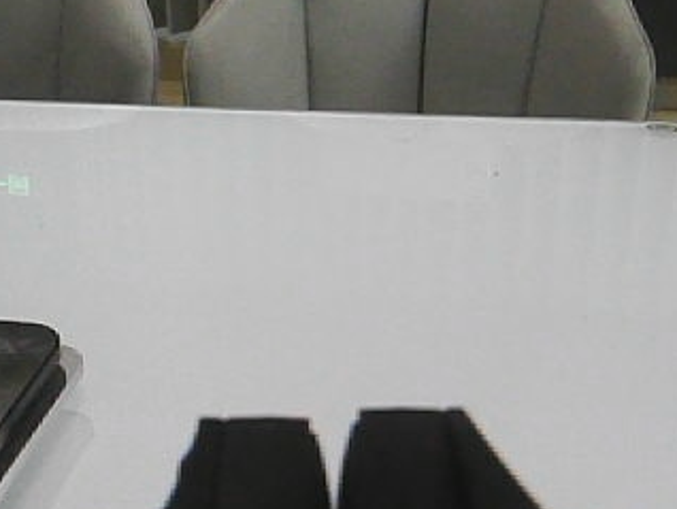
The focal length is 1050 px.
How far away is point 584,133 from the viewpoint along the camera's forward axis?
846mm

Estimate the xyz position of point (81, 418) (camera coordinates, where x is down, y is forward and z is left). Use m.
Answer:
(0.075, 0.480, 0.117)

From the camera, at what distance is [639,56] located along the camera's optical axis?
1018 millimetres

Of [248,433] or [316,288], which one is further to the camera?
[316,288]

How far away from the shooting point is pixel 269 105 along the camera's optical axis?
1.150m

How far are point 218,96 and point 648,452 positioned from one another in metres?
0.745

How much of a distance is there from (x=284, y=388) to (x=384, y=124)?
405 millimetres

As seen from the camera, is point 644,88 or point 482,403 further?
point 644,88

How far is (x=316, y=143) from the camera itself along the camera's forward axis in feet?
2.701

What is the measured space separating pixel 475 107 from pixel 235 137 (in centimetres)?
41.3

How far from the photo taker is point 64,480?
17.32 inches

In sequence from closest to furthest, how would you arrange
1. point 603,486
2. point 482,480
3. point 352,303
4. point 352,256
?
point 482,480, point 603,486, point 352,303, point 352,256

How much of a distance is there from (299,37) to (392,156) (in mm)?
407

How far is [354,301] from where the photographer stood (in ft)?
1.927

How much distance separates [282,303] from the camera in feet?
1.915

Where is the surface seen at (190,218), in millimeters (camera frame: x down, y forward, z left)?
(-24, 689, 98)

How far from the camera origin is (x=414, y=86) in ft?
3.907

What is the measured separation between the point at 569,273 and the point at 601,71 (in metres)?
0.483

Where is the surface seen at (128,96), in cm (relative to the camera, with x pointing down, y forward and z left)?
(-16.9, 111.5, 22.6)

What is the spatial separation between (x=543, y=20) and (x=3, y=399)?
828 millimetres

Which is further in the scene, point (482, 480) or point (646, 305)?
point (646, 305)

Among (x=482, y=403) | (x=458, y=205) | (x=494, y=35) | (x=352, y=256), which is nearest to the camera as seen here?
(x=482, y=403)

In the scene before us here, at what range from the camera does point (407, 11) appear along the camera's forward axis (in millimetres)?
1172
